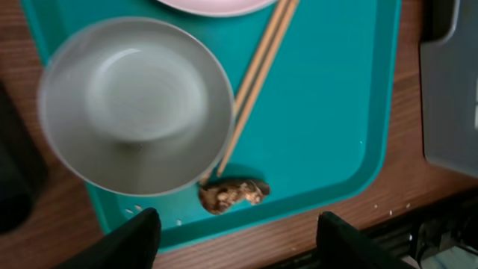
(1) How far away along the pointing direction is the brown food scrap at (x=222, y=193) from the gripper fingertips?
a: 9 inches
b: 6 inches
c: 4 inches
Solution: c
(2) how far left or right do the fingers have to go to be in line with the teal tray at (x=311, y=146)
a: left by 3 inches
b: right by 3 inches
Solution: b
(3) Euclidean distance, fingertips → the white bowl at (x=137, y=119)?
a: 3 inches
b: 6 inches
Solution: b
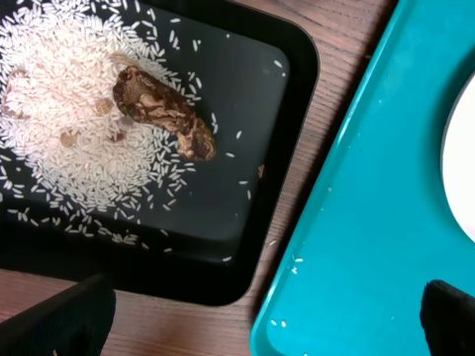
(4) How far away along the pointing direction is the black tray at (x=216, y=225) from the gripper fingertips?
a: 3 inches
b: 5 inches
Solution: b
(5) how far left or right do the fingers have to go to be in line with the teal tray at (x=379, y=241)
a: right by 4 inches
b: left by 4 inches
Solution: a
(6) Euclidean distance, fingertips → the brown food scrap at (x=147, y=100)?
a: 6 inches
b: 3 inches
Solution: a
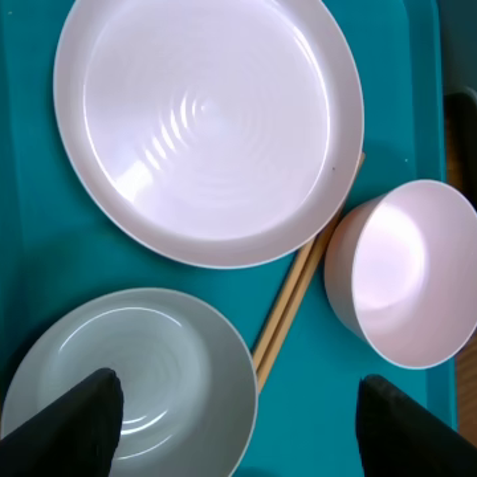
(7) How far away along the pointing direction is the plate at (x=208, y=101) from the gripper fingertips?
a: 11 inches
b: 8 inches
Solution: b
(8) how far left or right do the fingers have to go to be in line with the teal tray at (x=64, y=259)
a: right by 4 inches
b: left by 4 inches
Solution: b
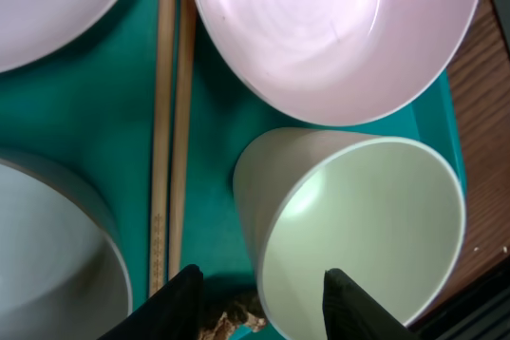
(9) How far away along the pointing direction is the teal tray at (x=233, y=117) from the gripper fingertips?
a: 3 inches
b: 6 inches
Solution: a
